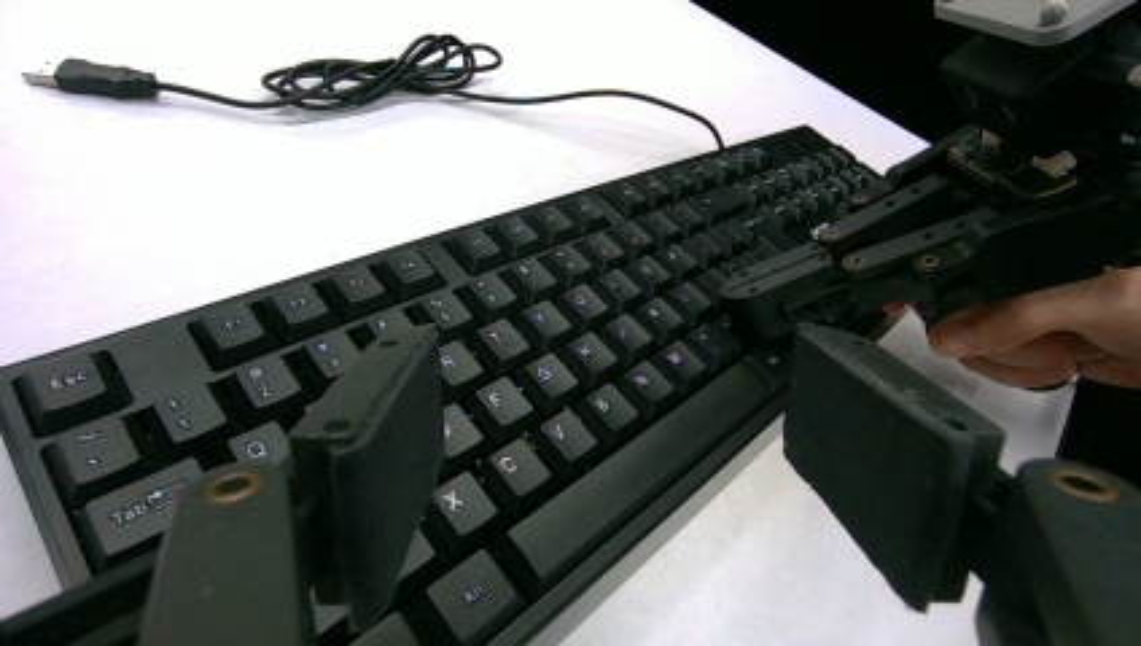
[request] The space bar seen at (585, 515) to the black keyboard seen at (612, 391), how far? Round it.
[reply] 4 centimeters
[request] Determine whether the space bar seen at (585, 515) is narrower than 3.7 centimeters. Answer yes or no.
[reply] yes
